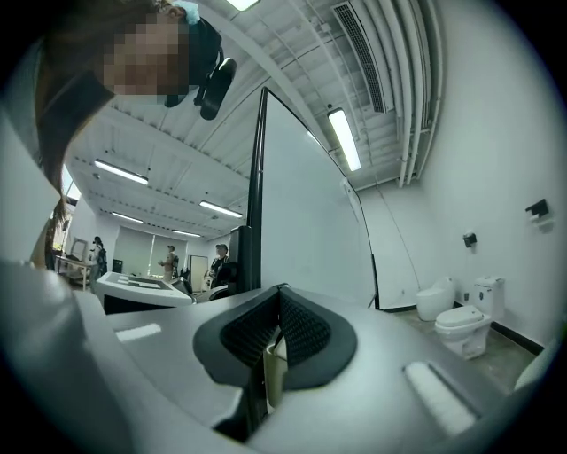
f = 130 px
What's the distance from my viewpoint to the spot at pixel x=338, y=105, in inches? It's 47.5in away.
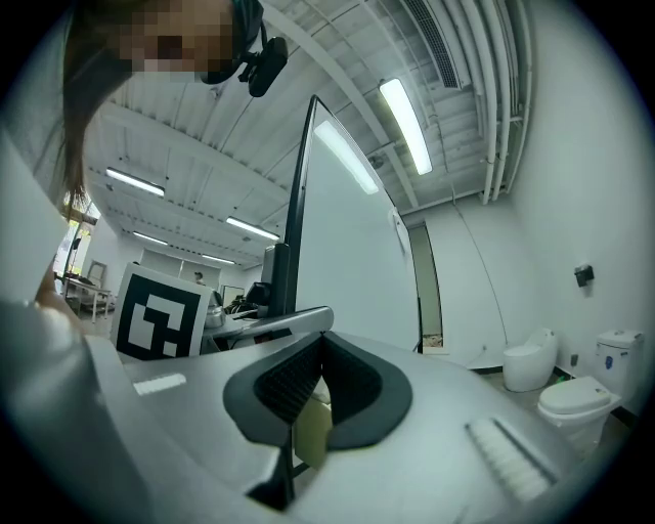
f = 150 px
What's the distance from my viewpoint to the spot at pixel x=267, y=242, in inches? It's 149.7in away.
